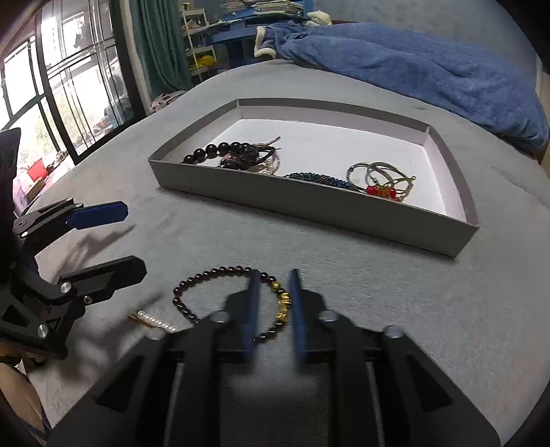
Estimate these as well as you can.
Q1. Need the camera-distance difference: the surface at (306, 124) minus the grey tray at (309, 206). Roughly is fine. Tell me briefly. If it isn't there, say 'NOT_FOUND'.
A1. I'd say 129 millimetres.

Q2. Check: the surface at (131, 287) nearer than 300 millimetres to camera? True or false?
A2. true

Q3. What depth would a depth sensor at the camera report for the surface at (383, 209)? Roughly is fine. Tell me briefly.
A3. The depth is 121 millimetres.

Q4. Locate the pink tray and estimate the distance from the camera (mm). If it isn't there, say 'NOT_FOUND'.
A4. NOT_FOUND

